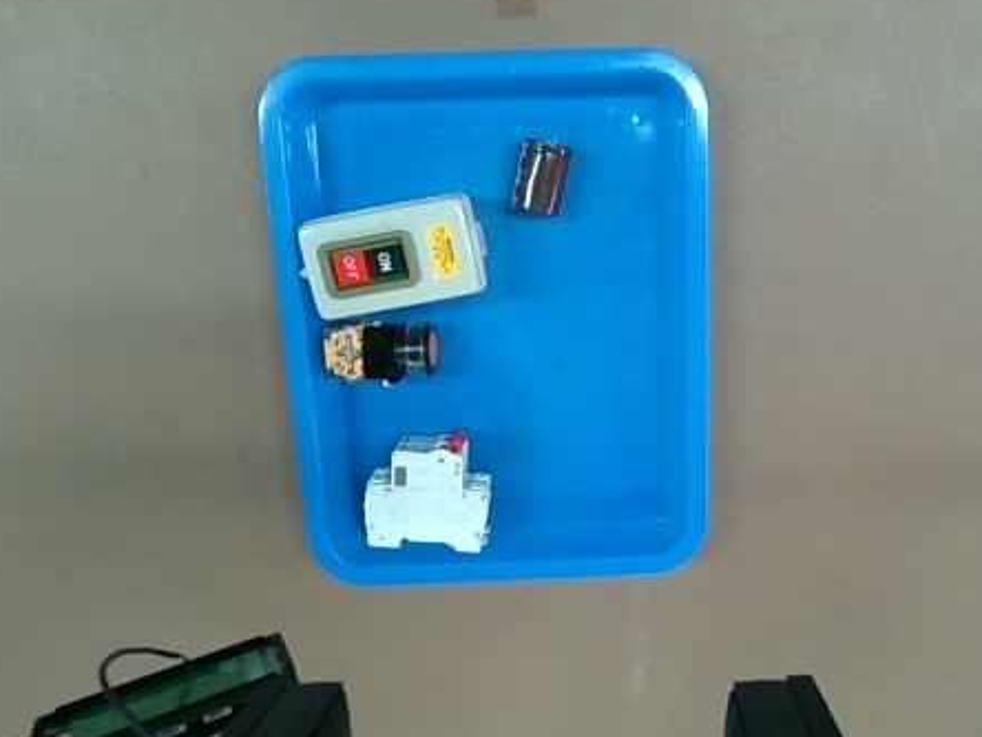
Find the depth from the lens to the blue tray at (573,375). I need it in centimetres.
Close to 57.0 centimetres.
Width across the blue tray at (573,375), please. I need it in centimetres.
I'd put it at 26.2 centimetres.
